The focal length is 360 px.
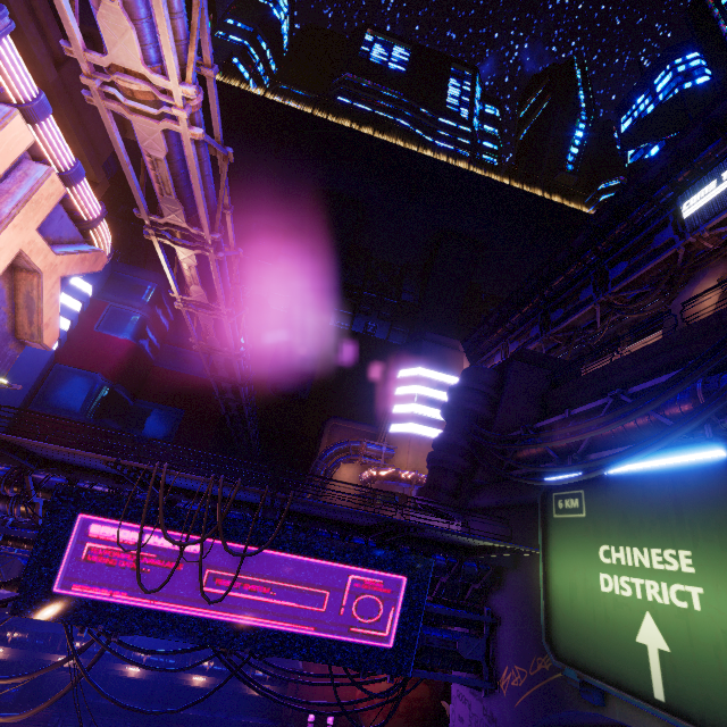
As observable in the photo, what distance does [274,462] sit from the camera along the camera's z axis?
60.4m

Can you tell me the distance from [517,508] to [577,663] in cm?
603

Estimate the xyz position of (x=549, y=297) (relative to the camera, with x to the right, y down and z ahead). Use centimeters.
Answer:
(2226, -796, 4356)

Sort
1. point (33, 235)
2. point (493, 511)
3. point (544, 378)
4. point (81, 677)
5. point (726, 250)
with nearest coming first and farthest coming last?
point (33, 235) → point (81, 677) → point (493, 511) → point (544, 378) → point (726, 250)

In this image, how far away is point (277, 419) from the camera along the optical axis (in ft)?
217

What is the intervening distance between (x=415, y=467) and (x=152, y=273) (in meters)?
41.1

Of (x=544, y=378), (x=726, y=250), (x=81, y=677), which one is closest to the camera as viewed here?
(x=81, y=677)

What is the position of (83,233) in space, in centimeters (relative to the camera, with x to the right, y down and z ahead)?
(-936, -435, 1216)

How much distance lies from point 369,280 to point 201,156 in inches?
2655

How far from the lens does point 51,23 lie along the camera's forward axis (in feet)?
37.8

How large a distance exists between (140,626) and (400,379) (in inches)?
1486

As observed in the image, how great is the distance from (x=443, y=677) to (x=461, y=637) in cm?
155

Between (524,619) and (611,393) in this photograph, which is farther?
(524,619)

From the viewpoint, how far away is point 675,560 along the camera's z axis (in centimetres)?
891

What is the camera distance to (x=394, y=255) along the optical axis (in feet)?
258

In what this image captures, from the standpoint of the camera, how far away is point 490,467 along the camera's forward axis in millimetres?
16391

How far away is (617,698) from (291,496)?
414 inches

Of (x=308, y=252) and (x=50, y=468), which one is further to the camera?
(x=308, y=252)

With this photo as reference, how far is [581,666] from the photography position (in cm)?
1059

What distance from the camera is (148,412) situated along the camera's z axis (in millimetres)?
47625

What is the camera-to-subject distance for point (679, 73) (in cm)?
6606

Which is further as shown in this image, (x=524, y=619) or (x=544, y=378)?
(x=544, y=378)

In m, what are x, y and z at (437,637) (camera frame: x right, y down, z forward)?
(3.02, 11.14, 14.76)
